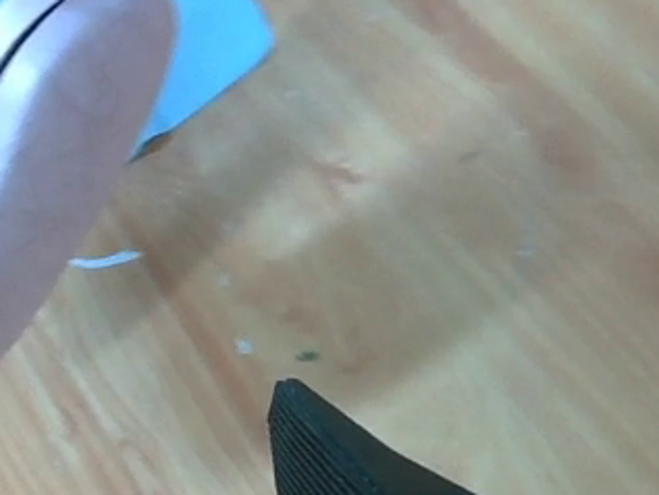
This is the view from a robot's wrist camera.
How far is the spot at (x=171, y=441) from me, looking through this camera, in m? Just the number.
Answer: 0.337
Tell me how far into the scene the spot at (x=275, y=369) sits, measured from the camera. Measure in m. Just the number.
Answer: 0.330
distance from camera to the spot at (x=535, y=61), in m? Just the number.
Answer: 0.322
